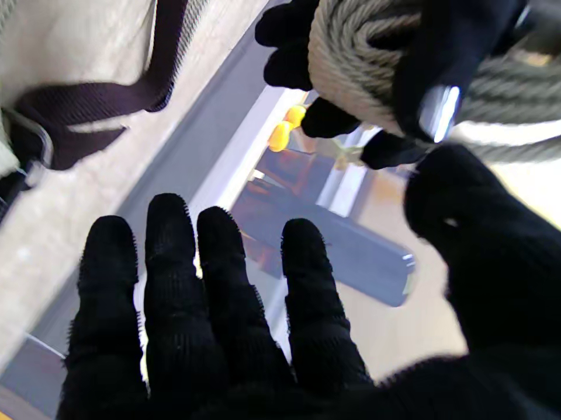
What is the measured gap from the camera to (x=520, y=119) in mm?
112

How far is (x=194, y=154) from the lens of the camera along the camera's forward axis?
0.459 meters

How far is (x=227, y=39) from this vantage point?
505 mm

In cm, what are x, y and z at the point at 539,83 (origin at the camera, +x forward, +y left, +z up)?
(11.0, -8.2, 4.1)

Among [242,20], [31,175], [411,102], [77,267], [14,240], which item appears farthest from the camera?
[242,20]

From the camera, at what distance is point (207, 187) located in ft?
1.442

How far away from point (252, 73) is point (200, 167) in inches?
7.76

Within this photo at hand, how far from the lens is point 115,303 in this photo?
0.091 metres

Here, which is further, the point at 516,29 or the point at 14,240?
the point at 14,240

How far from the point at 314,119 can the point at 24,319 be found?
37.1 cm

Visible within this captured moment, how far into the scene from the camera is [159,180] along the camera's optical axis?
436 mm

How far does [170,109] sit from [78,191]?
0.581 ft

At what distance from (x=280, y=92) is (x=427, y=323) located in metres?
0.392

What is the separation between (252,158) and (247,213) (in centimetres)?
8.6

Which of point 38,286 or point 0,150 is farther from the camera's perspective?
point 38,286

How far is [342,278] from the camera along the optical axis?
0.416m

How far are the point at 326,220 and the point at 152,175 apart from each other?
0.827 ft

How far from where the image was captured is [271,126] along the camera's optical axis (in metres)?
0.491

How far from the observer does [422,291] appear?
1.403 ft

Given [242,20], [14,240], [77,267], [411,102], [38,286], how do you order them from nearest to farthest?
[411,102] → [14,240] → [38,286] → [77,267] → [242,20]

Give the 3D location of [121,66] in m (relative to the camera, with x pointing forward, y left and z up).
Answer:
(0.271, 0.142, 0.129)

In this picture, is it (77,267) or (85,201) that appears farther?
(77,267)

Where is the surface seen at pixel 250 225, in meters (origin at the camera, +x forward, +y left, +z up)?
(0.426, 0.041, -0.021)
